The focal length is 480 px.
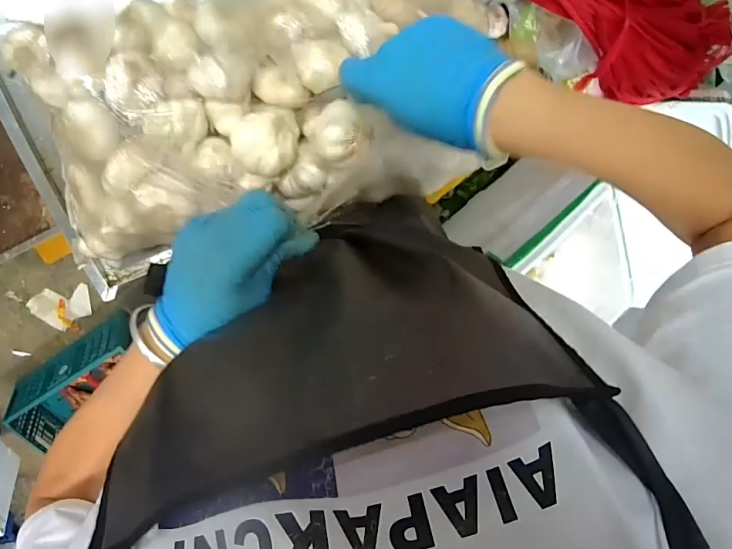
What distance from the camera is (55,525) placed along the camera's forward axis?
221 mm

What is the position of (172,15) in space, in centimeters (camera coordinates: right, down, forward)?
(-15.7, -22.9, 34.6)

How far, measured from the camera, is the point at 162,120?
0.34 meters

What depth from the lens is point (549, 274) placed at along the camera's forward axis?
1033mm

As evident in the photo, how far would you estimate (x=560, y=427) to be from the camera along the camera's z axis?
175mm

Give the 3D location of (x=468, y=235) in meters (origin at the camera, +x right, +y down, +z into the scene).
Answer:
(0.188, -0.068, 0.848)

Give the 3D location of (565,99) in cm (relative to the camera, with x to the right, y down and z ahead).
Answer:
(13.5, -10.9, 27.5)

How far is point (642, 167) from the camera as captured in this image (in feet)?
0.93

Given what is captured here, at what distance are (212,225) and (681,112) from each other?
821mm

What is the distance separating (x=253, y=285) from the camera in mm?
297

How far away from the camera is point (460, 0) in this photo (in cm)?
40.3

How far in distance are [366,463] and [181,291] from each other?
179 mm

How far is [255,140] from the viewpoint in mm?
363

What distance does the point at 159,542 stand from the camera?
0.552 ft
